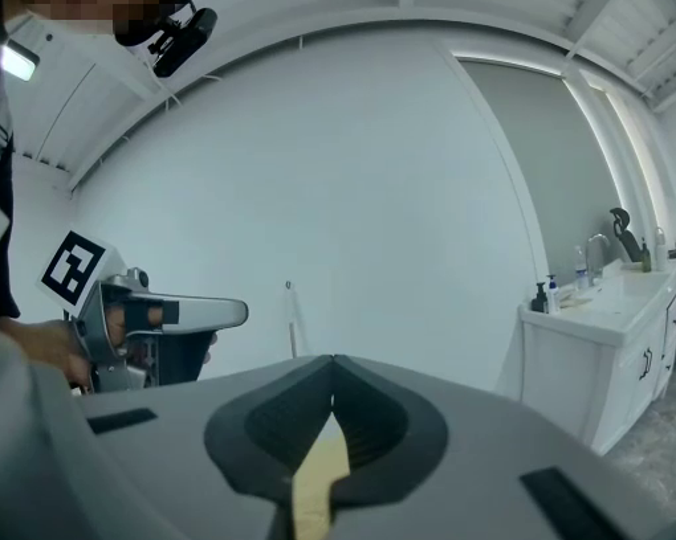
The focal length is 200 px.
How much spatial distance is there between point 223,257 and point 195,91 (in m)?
1.407

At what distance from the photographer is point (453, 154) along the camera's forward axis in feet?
2.488

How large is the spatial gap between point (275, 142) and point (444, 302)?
109.3 cm

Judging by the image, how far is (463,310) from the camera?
2.444ft

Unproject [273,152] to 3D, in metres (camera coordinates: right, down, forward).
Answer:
(-0.321, -0.581, 0.879)

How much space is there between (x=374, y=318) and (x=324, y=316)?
20.6 centimetres

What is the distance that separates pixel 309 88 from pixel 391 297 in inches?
46.77

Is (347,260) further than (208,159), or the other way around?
(208,159)

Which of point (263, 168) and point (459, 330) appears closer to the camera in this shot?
point (459, 330)

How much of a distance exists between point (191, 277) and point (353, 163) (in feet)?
3.268

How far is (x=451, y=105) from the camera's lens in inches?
29.89

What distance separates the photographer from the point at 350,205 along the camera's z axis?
81.9cm

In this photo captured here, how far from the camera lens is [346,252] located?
81.7 centimetres

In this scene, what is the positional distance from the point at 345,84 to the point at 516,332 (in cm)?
150.7

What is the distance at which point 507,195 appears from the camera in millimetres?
721

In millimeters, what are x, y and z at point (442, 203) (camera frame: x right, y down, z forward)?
(441, -280, 766)

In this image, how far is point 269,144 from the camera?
88.5 centimetres

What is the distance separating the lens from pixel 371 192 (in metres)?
0.808

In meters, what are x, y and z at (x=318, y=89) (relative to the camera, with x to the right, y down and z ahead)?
(-0.106, -0.990, 0.859)

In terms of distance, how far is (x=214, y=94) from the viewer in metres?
0.969

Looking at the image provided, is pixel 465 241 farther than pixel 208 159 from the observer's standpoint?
No
